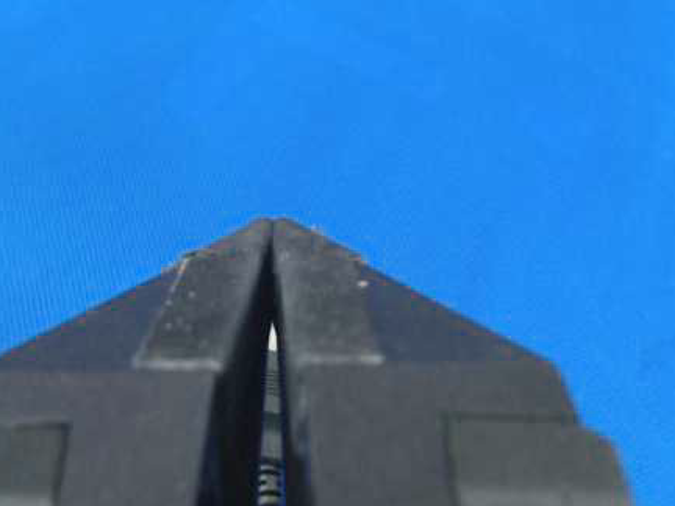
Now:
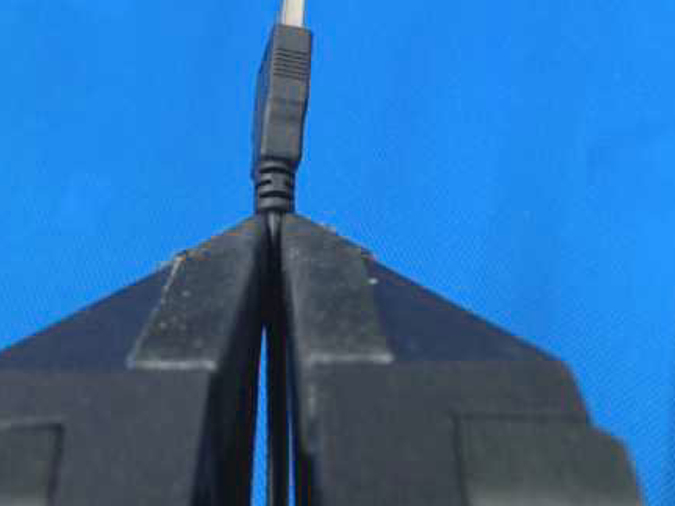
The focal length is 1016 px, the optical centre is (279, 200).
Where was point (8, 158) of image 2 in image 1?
[76, 229]
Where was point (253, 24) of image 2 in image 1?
[339, 157]
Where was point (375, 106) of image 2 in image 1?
[450, 260]
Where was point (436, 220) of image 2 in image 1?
hidden
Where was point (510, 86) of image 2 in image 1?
[583, 270]
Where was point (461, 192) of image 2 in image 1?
hidden
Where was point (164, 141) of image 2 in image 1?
hidden
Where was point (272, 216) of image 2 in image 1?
moved
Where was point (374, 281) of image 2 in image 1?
on the gripper
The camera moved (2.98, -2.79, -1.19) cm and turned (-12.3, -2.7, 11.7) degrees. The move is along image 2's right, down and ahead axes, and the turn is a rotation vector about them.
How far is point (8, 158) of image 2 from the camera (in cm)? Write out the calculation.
Match in image 1: (76, 229)
Lens distortion: small
With the camera's turn undone = (76, 229) rotated by (12.3, 2.7, -11.7) degrees = (111, 47)
Shift in y = 47 - 158 = -111 px
Pixels from centre = 47 - 200 = -153 px
Depth = (focal length * move down - pixels from centre * move ahead) / shift = (1016 * (-2.79) - (-153) * (-1.19)) / (-111) = (-2834.64 - 182.07) / (-111) = -3016.71 / (-111) = 27.2 cm
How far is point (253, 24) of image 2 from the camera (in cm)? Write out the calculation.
Match in image 1: (339, 157)
Lens distortion: small
With the camera's turn undone = (339, 157) rotated by (12.3, 2.7, -11.7) degrees = (357, -83)
Shift in y = -83 - 24 = -107 px
Pixels from centre = -83 - 200 = -283 px
Depth = (focal length * move down - pixels from centre * move ahead) / shift = (1016 * (-2.79) - (-283) * (-1.19)) / (-107) = (-2834.64 - 336.77) / (-107) = -3171.41 / (-107) = 29.6 cm
